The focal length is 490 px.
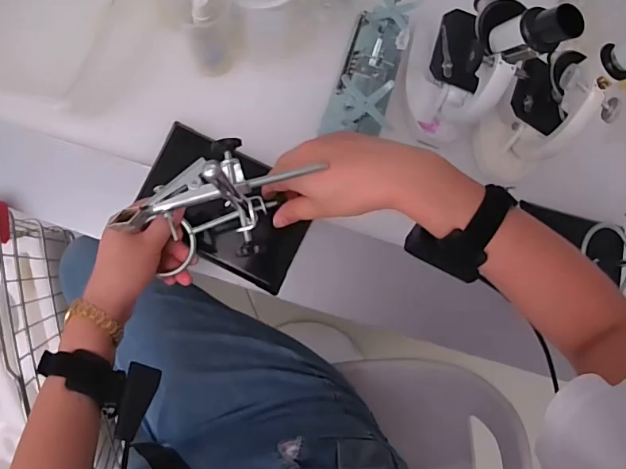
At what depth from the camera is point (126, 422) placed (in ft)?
1.237

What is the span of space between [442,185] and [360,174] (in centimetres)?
6.5

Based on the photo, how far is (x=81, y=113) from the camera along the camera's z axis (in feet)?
1.792

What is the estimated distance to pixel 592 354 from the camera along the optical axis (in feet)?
1.117

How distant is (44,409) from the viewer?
32.3 cm

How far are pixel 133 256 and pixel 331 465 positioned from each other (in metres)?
0.252

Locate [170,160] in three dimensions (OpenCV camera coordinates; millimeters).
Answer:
(-168, -89, 561)

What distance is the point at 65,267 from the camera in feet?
2.149

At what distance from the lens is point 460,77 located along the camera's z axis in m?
0.500

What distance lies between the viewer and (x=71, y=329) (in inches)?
14.59

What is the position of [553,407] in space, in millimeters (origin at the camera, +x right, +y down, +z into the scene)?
(146, 101, 255)

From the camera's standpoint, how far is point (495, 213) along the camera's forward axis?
36.2 cm

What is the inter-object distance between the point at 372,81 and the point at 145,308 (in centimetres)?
38.4

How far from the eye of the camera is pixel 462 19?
0.500 m

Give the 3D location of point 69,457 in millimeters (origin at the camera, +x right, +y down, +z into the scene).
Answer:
(-183, 171, 311)
